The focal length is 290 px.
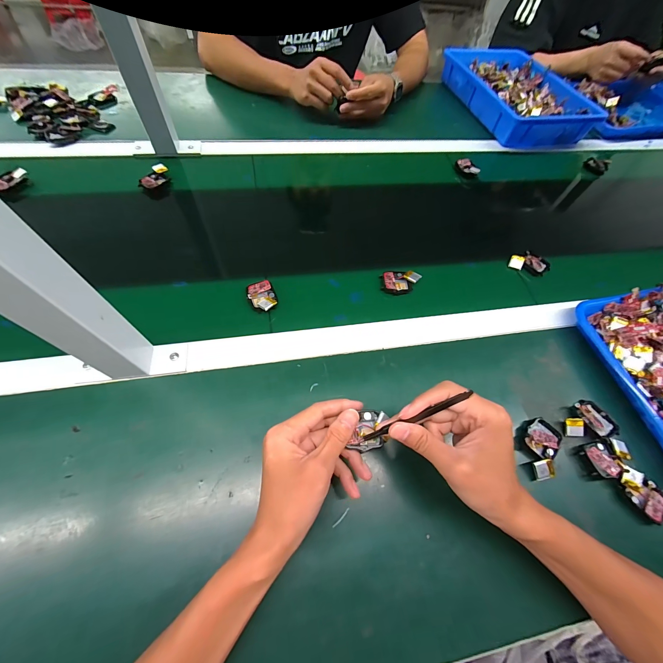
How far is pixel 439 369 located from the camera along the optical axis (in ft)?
1.227

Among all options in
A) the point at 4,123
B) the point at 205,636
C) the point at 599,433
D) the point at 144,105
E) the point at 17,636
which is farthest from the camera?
the point at 4,123

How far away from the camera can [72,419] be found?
0.311 m

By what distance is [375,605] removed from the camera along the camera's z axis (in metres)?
0.265

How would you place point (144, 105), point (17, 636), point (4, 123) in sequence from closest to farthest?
point (17, 636) < point (144, 105) < point (4, 123)

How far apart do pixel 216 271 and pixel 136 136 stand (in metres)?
0.330

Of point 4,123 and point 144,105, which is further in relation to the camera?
point 4,123

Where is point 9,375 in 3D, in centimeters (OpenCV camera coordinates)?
(-124.8, 17.0, 112.0)

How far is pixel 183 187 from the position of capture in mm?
594

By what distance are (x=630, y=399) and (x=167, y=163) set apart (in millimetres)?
824

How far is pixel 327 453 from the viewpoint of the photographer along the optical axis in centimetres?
25.4

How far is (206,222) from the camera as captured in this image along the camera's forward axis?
700 mm

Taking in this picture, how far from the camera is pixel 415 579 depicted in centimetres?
27.3

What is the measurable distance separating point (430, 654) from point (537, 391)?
30.6cm

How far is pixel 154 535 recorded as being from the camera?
0.896 ft

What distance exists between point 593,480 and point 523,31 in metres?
1.193

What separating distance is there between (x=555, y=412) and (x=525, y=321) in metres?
0.175

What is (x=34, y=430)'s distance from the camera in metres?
0.305

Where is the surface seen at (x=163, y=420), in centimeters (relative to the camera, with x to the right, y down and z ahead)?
(-18.4, 9.8, 31.6)

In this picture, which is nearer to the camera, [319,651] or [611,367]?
[319,651]

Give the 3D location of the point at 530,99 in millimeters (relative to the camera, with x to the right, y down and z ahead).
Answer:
(488, -569, 710)

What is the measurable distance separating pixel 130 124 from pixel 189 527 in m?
0.712

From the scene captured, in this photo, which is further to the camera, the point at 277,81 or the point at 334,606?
the point at 277,81
